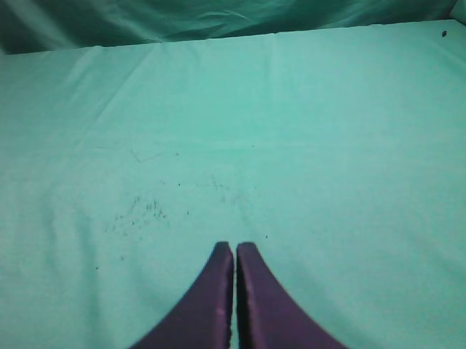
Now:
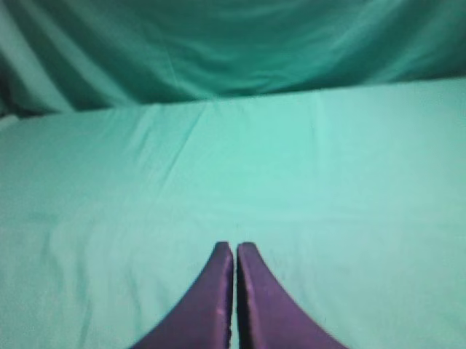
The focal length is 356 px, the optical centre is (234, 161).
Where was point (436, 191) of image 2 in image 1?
[387, 117]
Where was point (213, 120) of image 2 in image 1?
[160, 59]
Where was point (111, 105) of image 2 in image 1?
[47, 47]
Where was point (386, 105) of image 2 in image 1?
[342, 44]
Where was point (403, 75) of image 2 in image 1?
[360, 17]
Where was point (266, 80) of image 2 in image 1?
[219, 21]
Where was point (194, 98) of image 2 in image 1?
[141, 40]
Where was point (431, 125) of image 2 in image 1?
[385, 60]
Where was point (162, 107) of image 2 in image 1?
[104, 48]
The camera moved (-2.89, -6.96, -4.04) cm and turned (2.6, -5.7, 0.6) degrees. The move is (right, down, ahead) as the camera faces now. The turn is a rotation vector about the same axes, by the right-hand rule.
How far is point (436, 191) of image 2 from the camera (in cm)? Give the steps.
Same point in image 1: (387, 117)
Lens distortion: small
Corrected for the turn = (387, 117) rotated by (-2.6, 5.7, -0.6) degrees = (430, 130)
Shift in y = 130 - 191 = -61 px
Pixels from centre = 130 - 161 = -31 px
Depth = (focal length * move down - pixels from centre * move ahead) / shift = (356 * (-6.96) - (-31) * (-4.04)) / (-61) = (-2477.76 - 125.24) / (-61) = -2603 / (-61) = 42.7 cm
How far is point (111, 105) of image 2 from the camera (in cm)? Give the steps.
Same point in image 1: (47, 47)
Lens distortion: small
Corrected for the turn = (47, 47) rotated by (-2.6, 5.7, -0.6) degrees = (91, 71)
Shift in y = 71 - 105 = -34 px
Pixels from centre = 71 - 161 = -90 px
Depth = (focal length * move down - pixels from centre * move ahead) / shift = (356 * (-6.96) - (-90) * (-4.04)) / (-34) = (-2477.76 - 363.6) / (-34) = -2841.36 / (-34) = 83.6 cm
